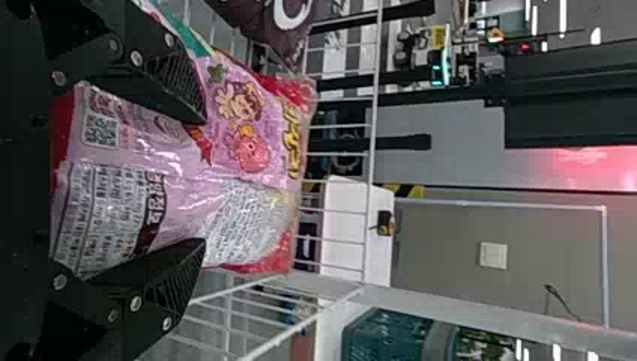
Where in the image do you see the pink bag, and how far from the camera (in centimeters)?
(178, 142), 15.5 centimeters

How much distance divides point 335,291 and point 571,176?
170.3cm

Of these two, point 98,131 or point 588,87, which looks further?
point 588,87

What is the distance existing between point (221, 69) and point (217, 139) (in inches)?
1.72

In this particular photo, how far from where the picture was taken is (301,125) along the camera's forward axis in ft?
0.888

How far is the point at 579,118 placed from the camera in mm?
1021

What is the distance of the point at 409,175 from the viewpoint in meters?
1.873

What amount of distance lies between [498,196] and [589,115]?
0.779 meters

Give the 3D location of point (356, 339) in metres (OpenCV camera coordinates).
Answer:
(0.081, 0.388, 0.788)

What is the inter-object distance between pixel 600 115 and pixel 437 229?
97.0 cm

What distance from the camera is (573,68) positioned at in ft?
3.302

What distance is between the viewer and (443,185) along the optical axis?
1.801 metres

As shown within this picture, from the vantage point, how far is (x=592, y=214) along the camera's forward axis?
1.516m

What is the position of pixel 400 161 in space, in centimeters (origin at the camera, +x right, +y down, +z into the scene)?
(44.7, -10.1, 189.9)

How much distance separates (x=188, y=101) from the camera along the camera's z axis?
152 mm

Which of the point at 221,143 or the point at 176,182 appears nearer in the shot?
the point at 176,182

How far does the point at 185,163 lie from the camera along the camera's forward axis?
15.9 cm

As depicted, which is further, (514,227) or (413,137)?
(514,227)
